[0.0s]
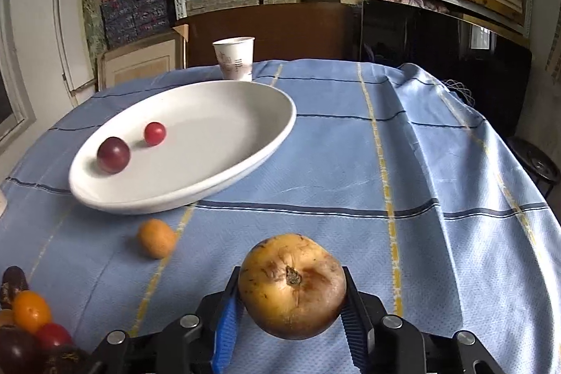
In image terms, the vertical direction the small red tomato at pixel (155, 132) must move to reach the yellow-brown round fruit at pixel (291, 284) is down.
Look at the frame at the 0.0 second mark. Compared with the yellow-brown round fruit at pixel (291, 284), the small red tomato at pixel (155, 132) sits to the left in the photo.
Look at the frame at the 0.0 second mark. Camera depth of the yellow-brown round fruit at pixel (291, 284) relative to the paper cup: closer.
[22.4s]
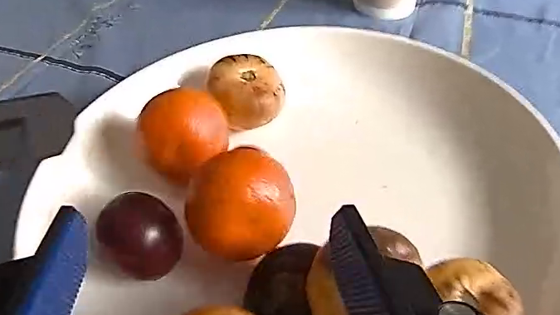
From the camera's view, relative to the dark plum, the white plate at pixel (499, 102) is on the right.
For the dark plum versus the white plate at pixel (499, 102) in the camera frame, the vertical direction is down.
